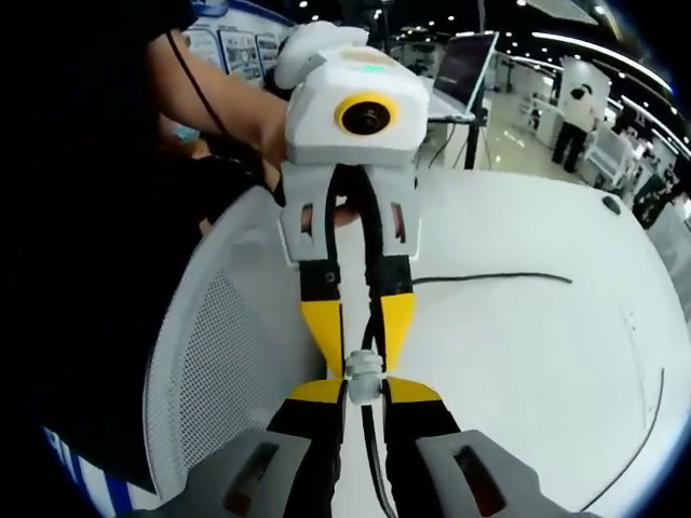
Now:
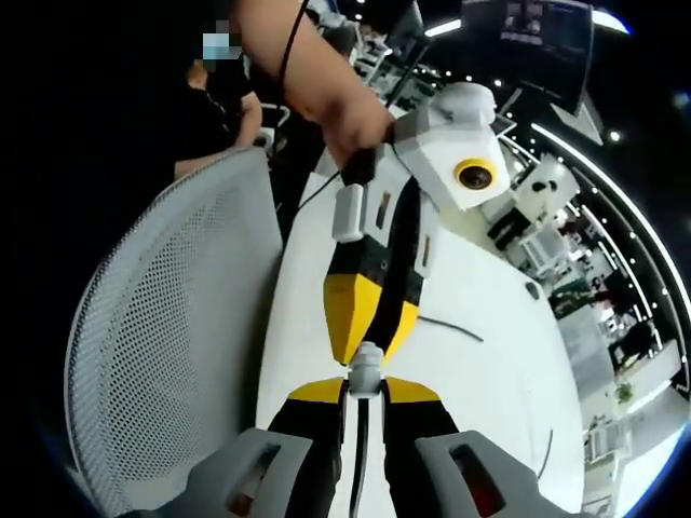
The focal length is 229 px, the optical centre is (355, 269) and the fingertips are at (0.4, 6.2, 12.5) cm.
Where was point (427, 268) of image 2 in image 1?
[408, 242]
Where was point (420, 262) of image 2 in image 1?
[394, 242]
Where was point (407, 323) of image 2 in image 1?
[399, 316]
